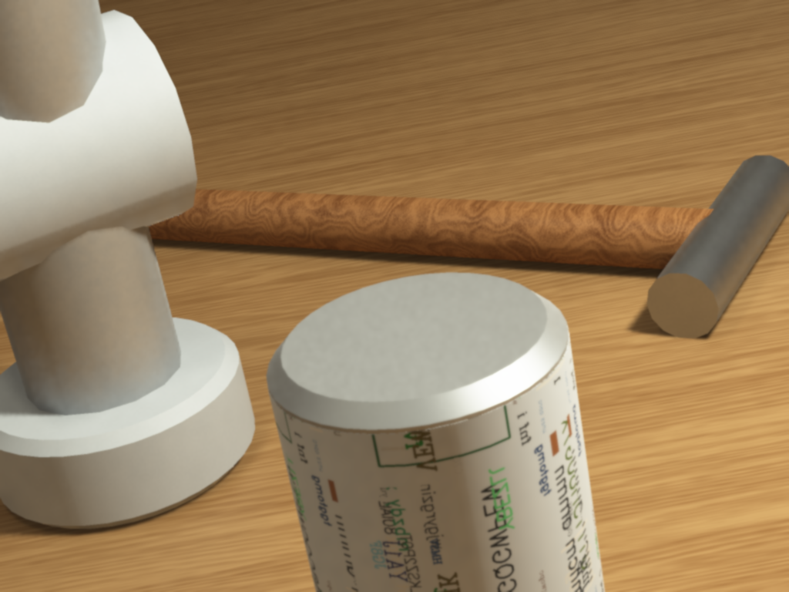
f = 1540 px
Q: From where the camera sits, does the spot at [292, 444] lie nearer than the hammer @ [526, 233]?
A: yes
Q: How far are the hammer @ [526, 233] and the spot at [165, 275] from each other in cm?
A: 17.3 cm
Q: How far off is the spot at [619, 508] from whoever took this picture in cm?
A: 47.3 cm
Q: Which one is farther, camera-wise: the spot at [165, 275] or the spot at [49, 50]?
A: the spot at [165, 275]
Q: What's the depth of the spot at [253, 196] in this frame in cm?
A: 69.6 cm
